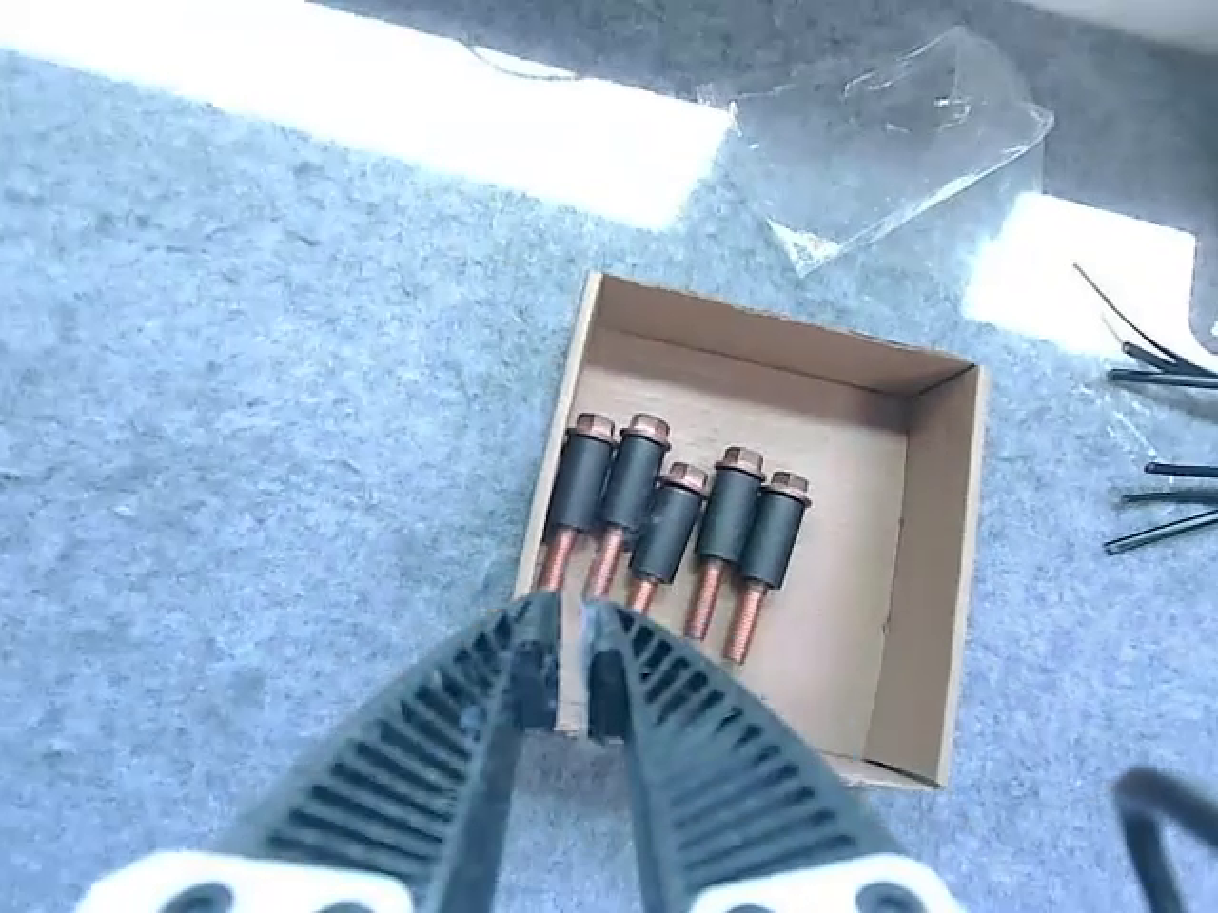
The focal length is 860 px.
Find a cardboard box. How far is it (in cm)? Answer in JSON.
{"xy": [857, 651], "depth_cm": 33.8}
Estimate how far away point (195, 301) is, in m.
0.327
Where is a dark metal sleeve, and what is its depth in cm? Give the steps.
Pixel: (781, 512)
Edges: (758, 580), (784, 495)
Span in the image = sqrt((784 - 758)^2 + (580 - 495)^2) = 89 px
Physical span ≈ 3.4 cm
Distance = focal length * physical span / span in the image = 860 * 3.4 / 89 = 32.9 cm
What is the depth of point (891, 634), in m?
0.337
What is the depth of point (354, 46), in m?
0.358
